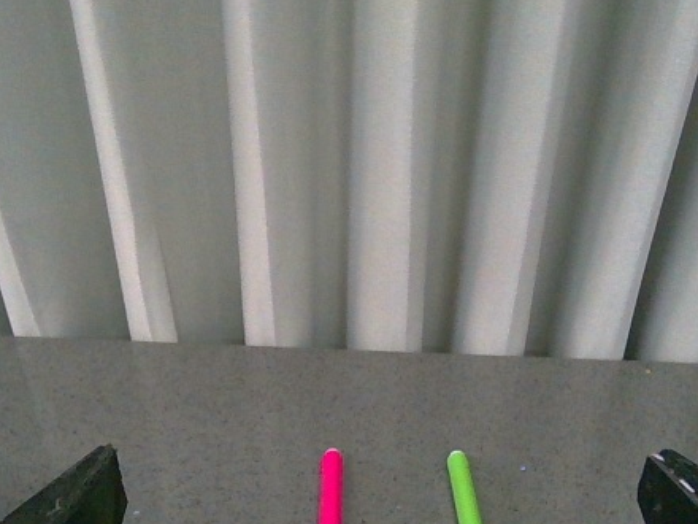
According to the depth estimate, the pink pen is 16.9 in from the camera.
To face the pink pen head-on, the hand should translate 0.0 in left and 10.2 in down.
